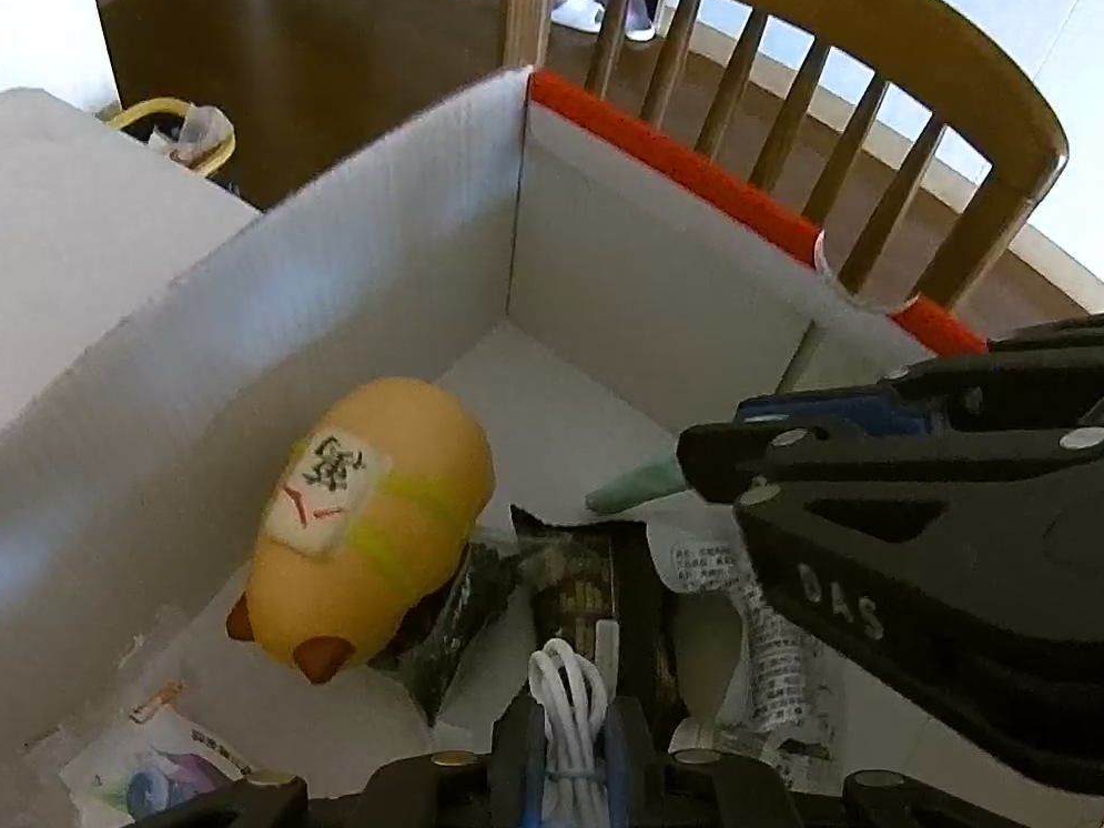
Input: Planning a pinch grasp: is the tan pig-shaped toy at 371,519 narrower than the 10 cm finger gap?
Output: Yes
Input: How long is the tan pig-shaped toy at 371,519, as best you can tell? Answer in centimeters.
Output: ~7 cm
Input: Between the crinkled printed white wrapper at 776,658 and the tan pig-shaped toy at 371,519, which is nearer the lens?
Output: The tan pig-shaped toy
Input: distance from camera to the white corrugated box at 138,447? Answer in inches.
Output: ~7 in
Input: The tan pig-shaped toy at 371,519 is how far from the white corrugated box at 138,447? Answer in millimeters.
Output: ~56 mm
